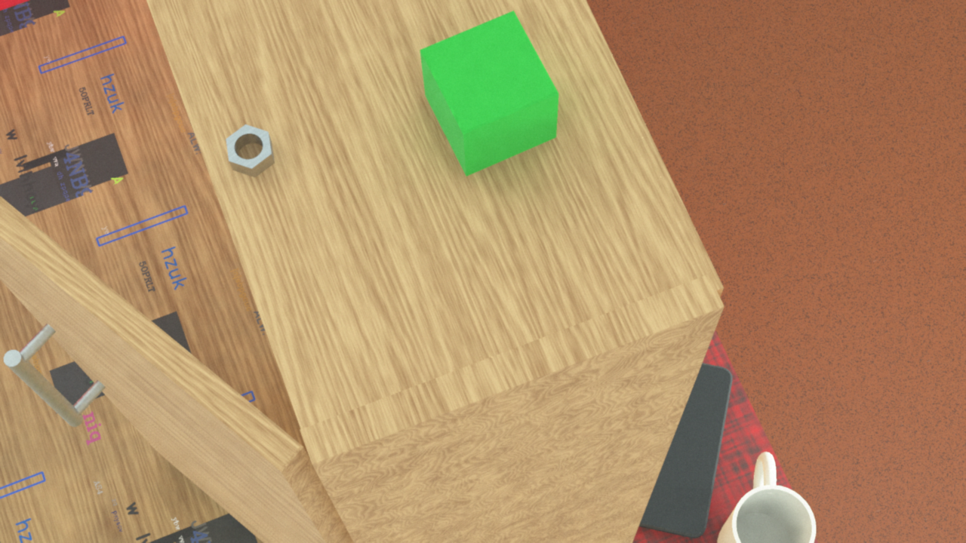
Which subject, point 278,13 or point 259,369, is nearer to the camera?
point 278,13

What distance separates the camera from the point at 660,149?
2.387 metres

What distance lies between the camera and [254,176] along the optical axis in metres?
0.688

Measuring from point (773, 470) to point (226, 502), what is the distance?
0.440 metres

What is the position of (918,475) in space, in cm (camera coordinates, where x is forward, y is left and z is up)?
(219.8, -62.6, -29.4)

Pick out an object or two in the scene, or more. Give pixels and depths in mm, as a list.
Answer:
- nut (245, 139): 691 mm

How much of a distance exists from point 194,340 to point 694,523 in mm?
472

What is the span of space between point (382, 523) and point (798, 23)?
1837 millimetres

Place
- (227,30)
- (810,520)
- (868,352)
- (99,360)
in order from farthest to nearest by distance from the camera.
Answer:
(868,352)
(810,520)
(99,360)
(227,30)

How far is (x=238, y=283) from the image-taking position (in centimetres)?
139.5

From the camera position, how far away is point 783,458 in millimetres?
2210

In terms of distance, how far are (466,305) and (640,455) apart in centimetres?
25.9

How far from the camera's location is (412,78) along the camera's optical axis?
2.318 ft

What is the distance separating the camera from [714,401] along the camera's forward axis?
1.339 meters

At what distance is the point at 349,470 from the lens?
67.3cm

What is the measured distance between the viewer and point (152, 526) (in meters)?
1.318

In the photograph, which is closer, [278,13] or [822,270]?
[278,13]

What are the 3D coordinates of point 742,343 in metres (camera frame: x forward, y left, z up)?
(2.273, -0.387, -0.107)
